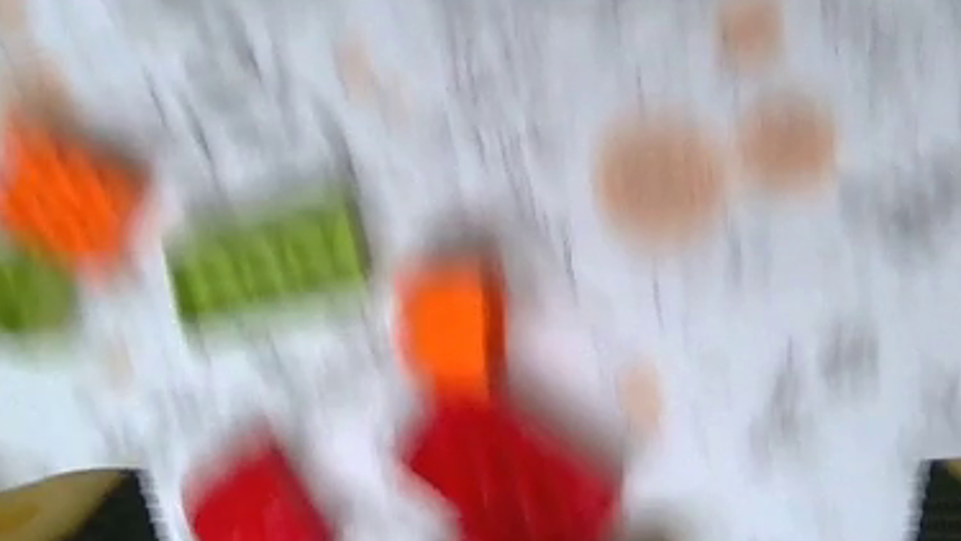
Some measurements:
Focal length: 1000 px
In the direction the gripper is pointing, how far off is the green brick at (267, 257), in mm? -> The green brick at (267, 257) is 213 mm ahead.
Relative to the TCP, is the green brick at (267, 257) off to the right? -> no
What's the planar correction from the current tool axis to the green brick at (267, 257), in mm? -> The gripper should go 85 mm left and 108 mm down.
